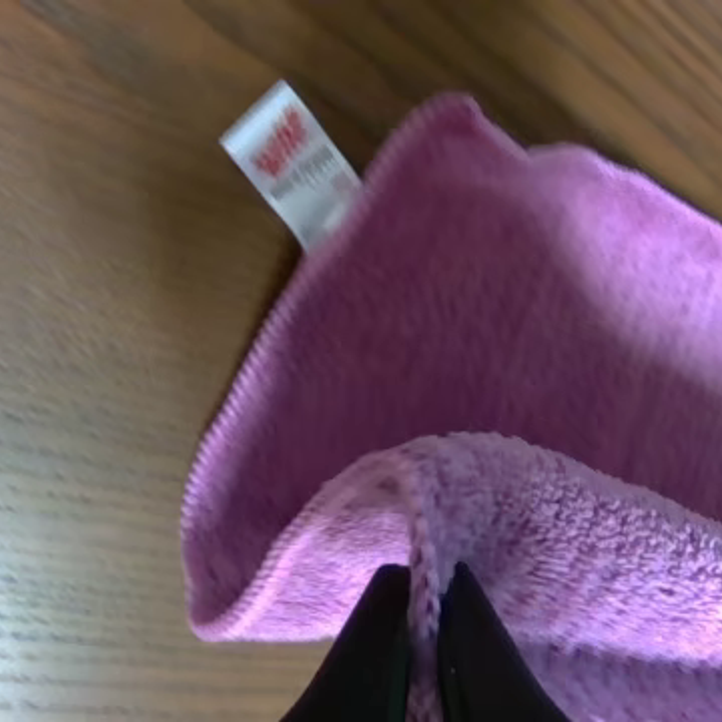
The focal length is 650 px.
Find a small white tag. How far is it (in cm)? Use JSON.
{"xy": [281, 151], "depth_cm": 15.4}
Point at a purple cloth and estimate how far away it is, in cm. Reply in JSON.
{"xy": [528, 303], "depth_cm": 19.3}
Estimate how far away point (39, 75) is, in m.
0.128
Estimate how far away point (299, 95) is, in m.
0.153
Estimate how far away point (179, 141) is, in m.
0.143
